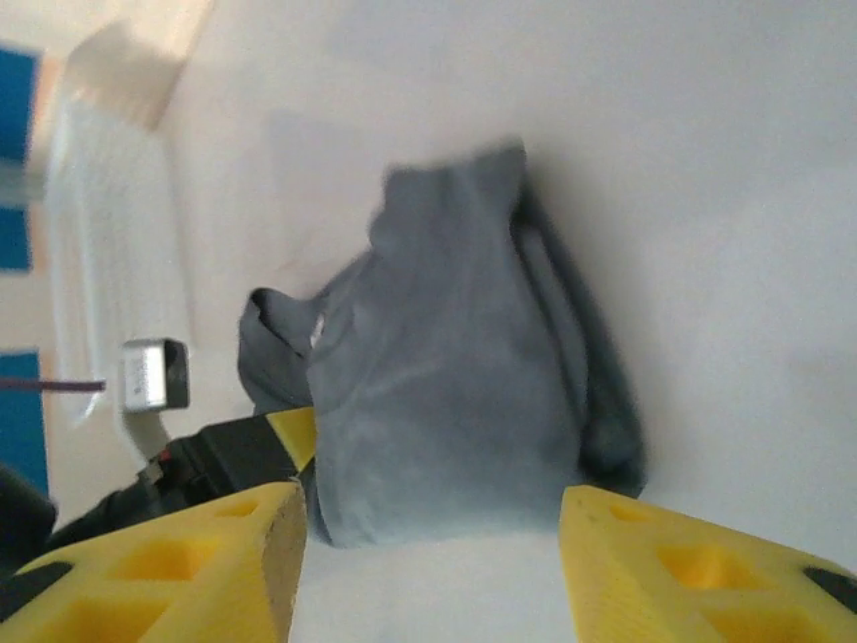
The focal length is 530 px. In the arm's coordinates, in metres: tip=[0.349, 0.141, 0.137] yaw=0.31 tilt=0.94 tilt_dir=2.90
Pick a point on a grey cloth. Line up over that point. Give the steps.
Grey cloth: at (459, 375)
Spot straight below the gripper: (710, 417)
Gap right in the image ≈ -0.076 m
Gap up in the image ≈ 0.009 m
Image right, in the arm's axes = (cos(yaw), sin(yaw)) = (cos(0.31), sin(0.31)) = (0.952, 0.305)
Image up, in the arm's axes = (-sin(yaw), cos(yaw)) = (-0.305, 0.952)
Move = gap right × image right + gap up × image up = -0.076 × (0.952, 0.305) + 0.009 × (-0.305, 0.952) = (-0.075, -0.015) m
Goal = tip + move = (0.349, 0.141) + (-0.075, -0.015) = (0.274, 0.126) m
Length of the move = √((-0.075)² + (-0.015)²) = 0.076 m
Lined up already (within 0.02 m)? 0.076 ≥ 0.02, so no
